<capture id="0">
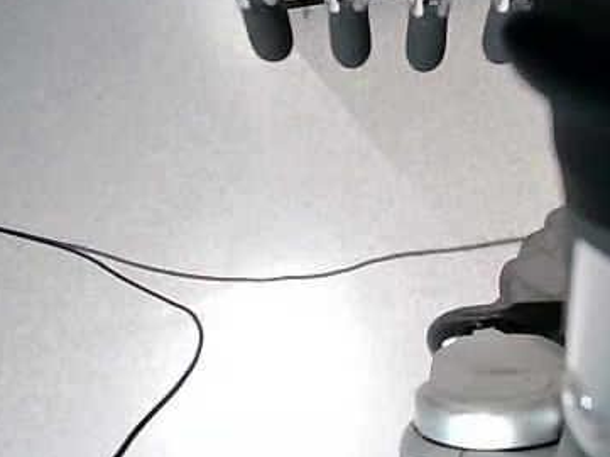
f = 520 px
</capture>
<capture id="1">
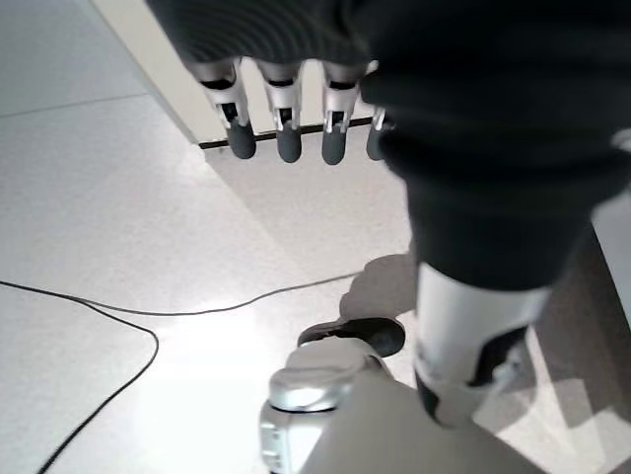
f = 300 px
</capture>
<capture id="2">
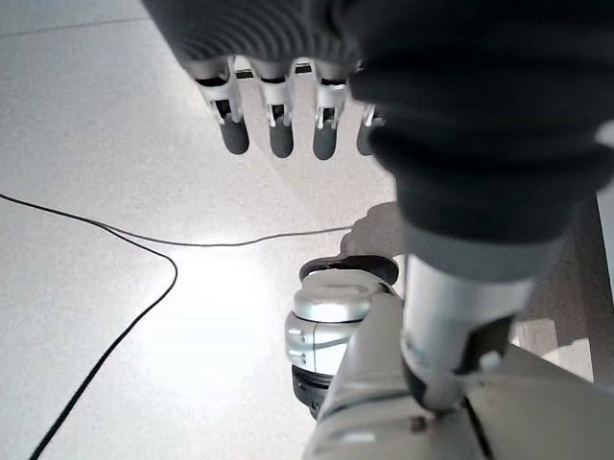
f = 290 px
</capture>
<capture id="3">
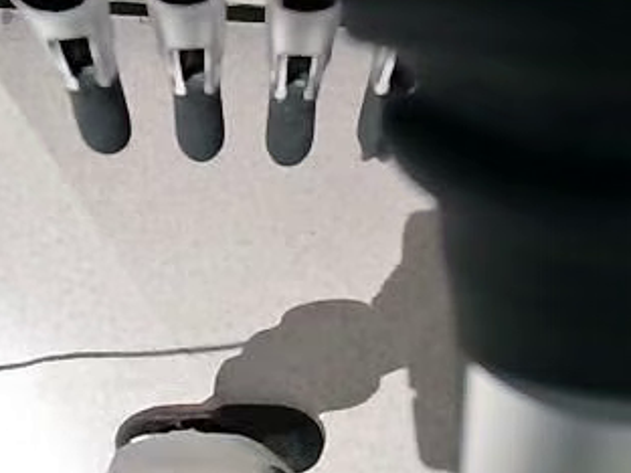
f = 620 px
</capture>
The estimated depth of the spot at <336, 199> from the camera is 65.2 cm.
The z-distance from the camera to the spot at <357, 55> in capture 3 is 69.3 cm.
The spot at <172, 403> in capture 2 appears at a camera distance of 57.6 cm.
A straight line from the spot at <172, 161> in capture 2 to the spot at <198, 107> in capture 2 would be 12.7 cm long.
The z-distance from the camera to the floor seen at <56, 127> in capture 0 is 73.5 cm.
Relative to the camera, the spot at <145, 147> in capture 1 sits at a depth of 65.8 cm.
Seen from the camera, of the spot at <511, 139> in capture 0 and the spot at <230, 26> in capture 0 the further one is the spot at <230, 26> in capture 0.
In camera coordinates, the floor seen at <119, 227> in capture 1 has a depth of 61.7 cm.
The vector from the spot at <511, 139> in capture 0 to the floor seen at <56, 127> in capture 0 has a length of 57.4 cm.
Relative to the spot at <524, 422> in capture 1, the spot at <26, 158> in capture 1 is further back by 13.8 cm.
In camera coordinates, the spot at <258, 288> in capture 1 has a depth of 58.1 cm.
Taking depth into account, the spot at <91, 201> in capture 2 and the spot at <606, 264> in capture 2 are 101.5 cm apart.
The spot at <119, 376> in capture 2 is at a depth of 58.3 cm.
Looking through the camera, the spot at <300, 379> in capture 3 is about 59.3 cm away.
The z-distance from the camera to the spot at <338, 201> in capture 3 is 65.1 cm.
